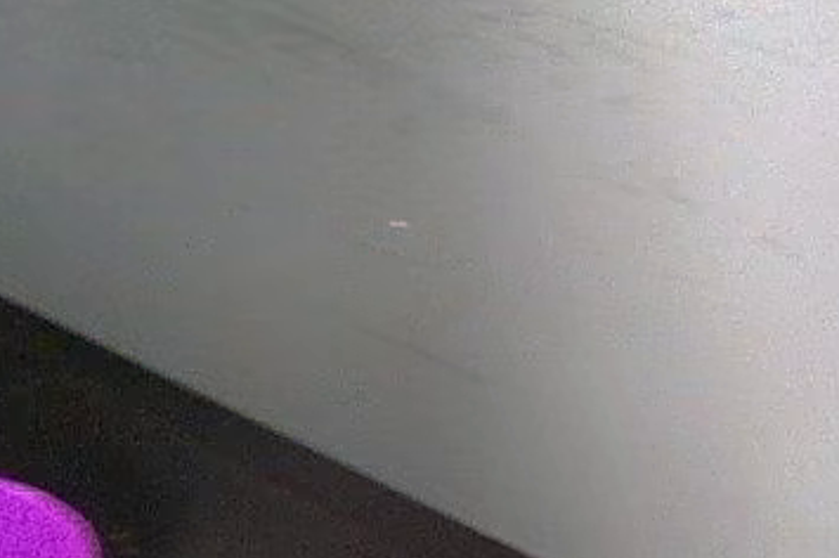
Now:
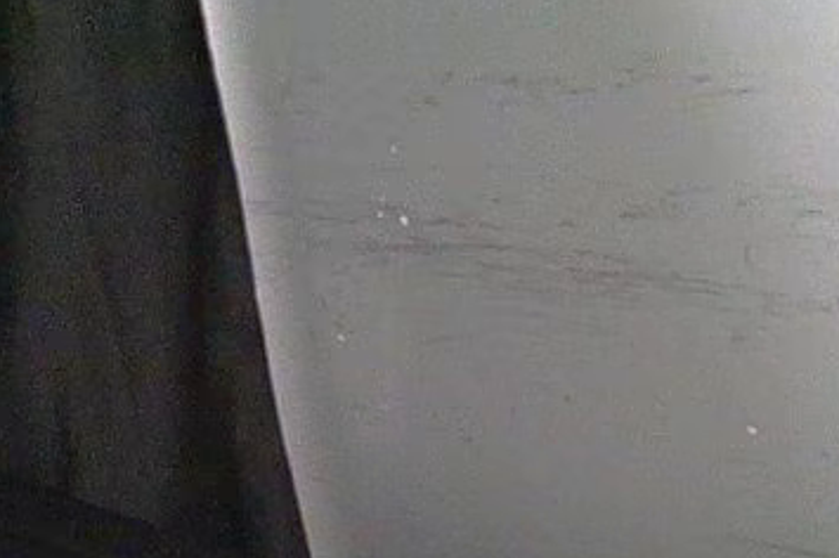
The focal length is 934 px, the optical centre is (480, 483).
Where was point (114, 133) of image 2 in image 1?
out of view
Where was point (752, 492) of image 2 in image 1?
[384, 285]
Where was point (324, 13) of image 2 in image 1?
out of view
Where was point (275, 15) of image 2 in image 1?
out of view
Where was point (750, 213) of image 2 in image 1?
[436, 2]
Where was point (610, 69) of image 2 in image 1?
out of view
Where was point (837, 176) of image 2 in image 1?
out of view
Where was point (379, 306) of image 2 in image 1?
out of view
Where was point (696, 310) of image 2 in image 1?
[367, 89]
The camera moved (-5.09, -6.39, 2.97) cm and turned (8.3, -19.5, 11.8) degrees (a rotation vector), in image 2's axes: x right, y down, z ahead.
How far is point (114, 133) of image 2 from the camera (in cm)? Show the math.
Match in image 1: out of view, so can't triangulate
Depth ≈ 81.6 cm
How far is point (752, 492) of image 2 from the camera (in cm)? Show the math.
Match in image 1: (384, 285)
Lens distortion: small
Without the rotation = (384, 285) rotated by (-8.3, 19.5, -11.8) degrees = (678, 412)
Shift in y = 412 − 492 = -80 px
Pixels from centre = 412 − 483 = -71 px
Depth = (focal length × move down − pixels from centre × move ahead) / shift = (934 × (-6.39) − (-71) × 2.97) / (-80) = (-5968.26 − (-210.87)) / (-80) = -5757.39 / (-80) = 72.0 cm
